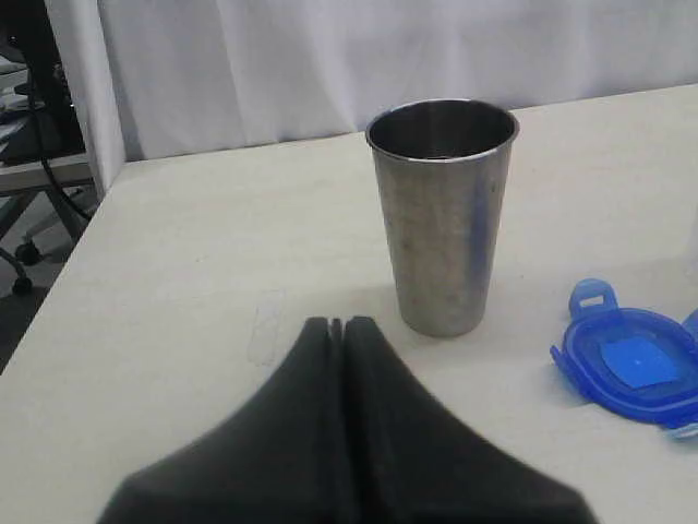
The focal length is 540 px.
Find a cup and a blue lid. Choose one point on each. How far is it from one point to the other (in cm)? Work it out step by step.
Cup: pixel (442, 213), depth ≈ 30.4 cm
Blue lid: pixel (633, 364), depth ≈ 33.3 cm
Offset across the image ≈ 15.2 cm
Depth offset = 33.3 - 30.4 = 2.9 cm
Total distance = √(offset across the image² + depth offset²) = √(15.2² + 2.9²) = 15.5 cm
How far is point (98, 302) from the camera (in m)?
0.463
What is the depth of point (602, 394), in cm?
31.7
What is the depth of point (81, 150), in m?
0.837
